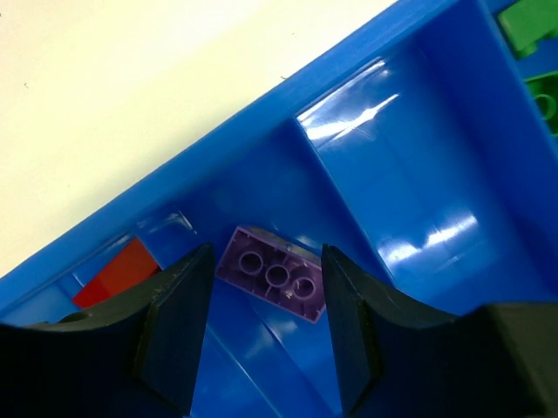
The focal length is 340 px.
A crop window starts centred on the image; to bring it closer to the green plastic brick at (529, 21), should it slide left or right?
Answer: right
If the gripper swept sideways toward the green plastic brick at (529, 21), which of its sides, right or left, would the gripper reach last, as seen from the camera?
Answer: right
